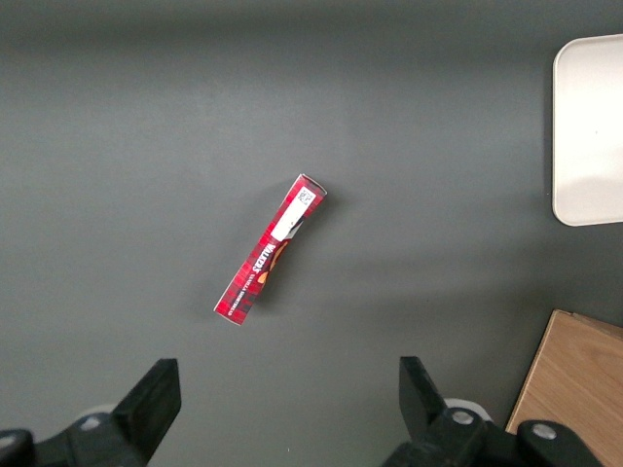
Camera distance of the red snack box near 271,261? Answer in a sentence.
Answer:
From the look of it, the red snack box near 271,261 is 0.500 m from the camera.
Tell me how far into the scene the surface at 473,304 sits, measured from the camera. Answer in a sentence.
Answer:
In this image, the depth of the surface at 473,304 is roughly 0.581 m.
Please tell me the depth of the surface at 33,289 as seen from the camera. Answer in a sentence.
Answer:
The range from the camera to the surface at 33,289 is 0.570 m.
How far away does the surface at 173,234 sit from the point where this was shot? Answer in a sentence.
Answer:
The depth of the surface at 173,234 is 0.561 m.
